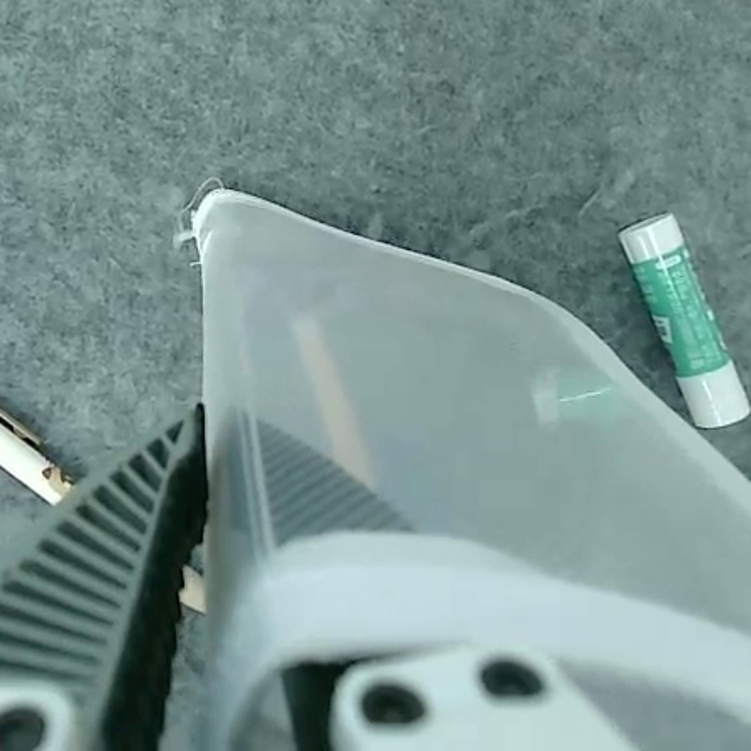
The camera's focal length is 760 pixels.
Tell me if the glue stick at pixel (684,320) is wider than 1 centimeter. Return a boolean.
true

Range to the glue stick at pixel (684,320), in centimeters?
26.3 centimeters

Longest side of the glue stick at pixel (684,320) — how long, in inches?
3.0 inches

